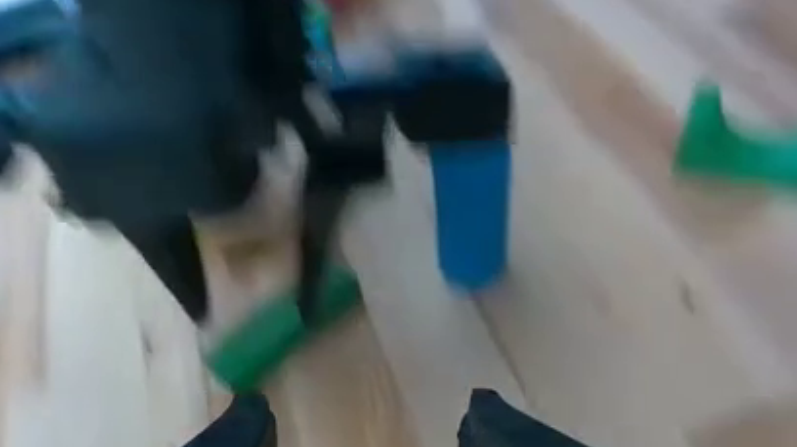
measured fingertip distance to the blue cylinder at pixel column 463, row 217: 6.1 inches
